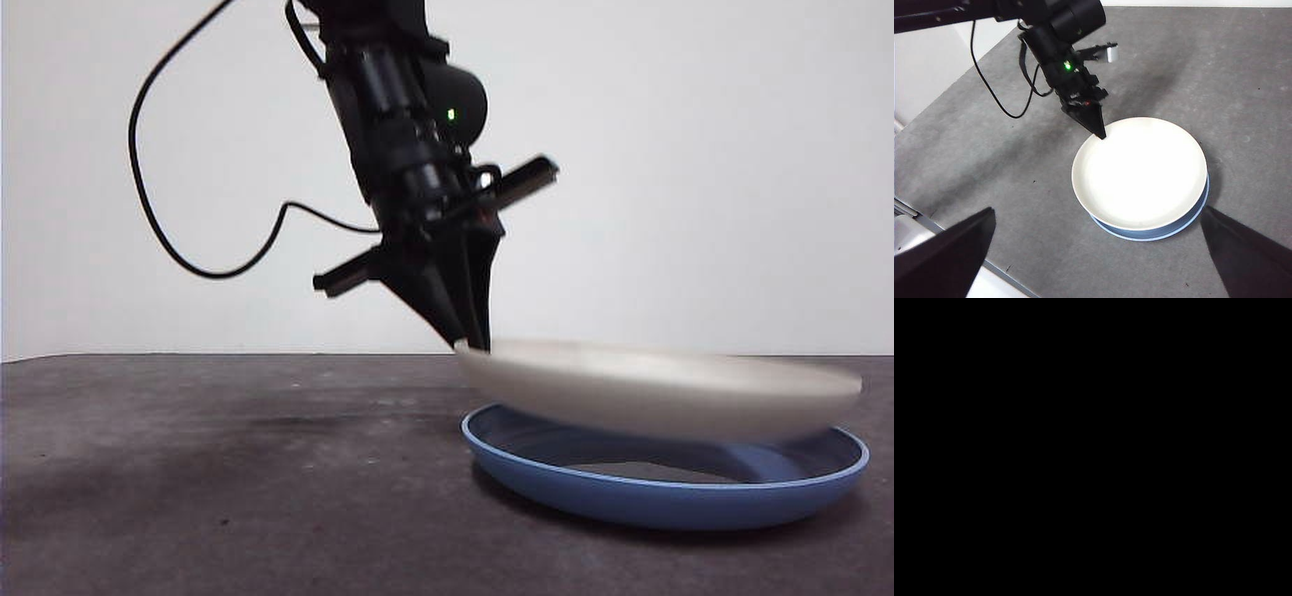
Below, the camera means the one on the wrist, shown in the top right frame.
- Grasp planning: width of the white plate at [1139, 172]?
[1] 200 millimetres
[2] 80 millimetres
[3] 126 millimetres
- 1
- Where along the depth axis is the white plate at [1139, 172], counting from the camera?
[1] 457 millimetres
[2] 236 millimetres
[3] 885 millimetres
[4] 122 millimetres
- 1
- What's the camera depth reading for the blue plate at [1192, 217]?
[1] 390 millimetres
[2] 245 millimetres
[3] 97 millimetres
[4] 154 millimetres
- 1
